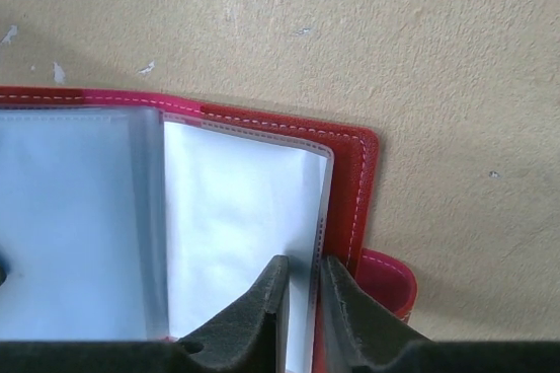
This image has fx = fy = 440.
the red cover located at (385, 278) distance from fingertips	0.029m
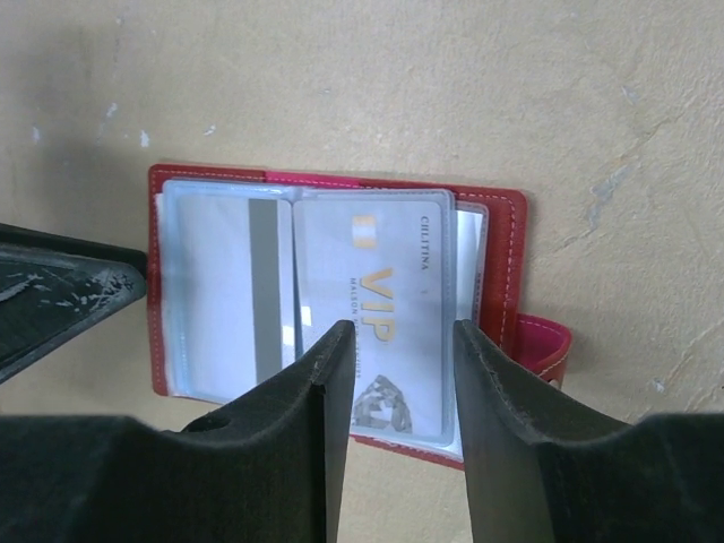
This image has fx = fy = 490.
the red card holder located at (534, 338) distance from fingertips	0.047m
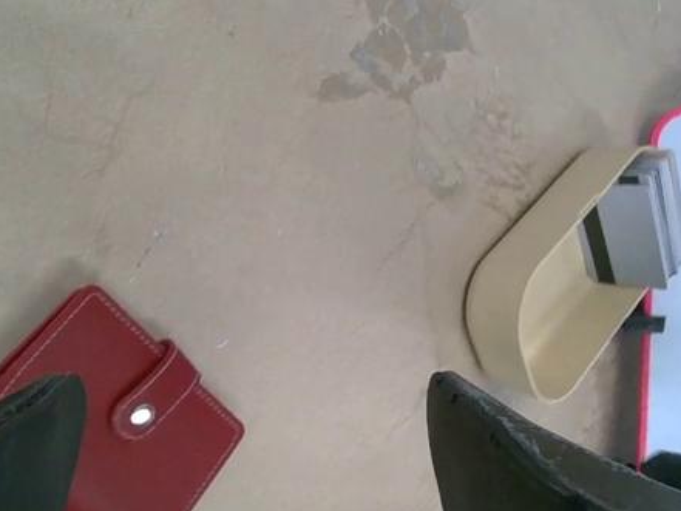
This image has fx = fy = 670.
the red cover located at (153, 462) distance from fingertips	0.143m
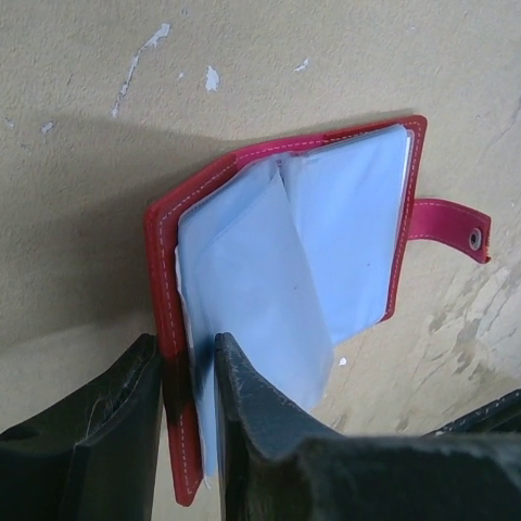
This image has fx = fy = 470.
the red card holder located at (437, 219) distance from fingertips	0.146m
